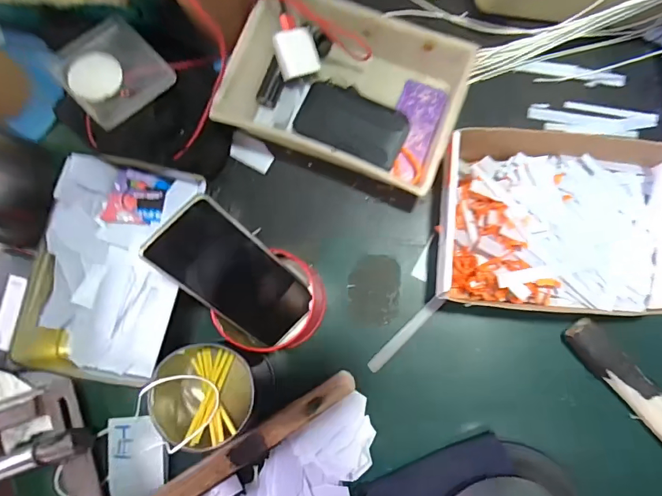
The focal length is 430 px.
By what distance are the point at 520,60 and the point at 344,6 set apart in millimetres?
215

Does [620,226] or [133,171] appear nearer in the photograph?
[620,226]

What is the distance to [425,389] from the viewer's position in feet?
1.529

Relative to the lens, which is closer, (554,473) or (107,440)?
(554,473)

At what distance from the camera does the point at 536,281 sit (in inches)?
16.60

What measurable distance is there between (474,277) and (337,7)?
0.329 metres

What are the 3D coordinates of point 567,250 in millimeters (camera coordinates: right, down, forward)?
(250, 2, 423)

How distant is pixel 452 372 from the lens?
462mm

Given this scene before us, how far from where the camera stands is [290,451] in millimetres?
467

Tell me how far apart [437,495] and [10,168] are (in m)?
0.543

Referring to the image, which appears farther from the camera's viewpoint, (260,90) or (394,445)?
(260,90)

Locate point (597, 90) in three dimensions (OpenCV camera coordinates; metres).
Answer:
(0.326, -0.192, 0.490)

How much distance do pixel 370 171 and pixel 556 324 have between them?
0.864ft

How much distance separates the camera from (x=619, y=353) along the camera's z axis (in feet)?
1.362

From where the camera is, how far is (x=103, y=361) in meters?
0.487

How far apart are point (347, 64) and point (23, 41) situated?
39.5cm

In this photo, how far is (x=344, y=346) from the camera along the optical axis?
48.1 cm

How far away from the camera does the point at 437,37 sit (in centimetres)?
46.6

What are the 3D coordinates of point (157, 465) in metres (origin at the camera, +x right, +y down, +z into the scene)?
(-0.182, 0.236, 0.496)

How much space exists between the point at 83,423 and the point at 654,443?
23.71 inches

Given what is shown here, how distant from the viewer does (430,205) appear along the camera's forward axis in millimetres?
491
